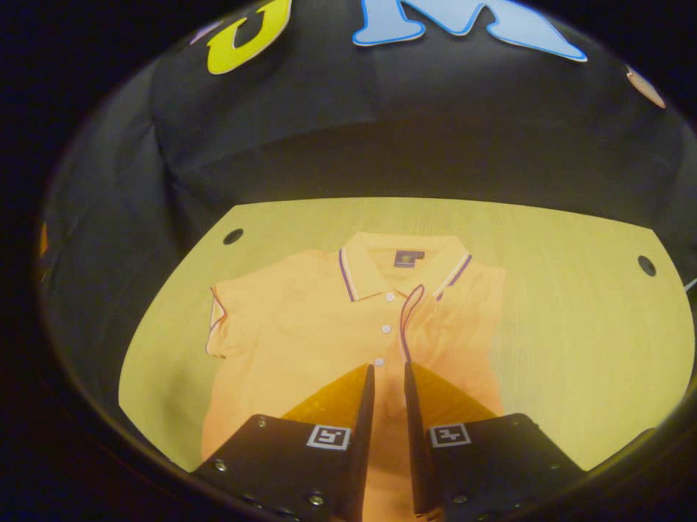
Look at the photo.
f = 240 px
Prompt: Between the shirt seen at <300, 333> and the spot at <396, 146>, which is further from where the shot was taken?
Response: the spot at <396, 146>

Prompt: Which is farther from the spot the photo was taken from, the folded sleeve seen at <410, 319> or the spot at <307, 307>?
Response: the spot at <307, 307>

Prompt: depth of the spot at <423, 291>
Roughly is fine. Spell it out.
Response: two hundred forty-four millimetres

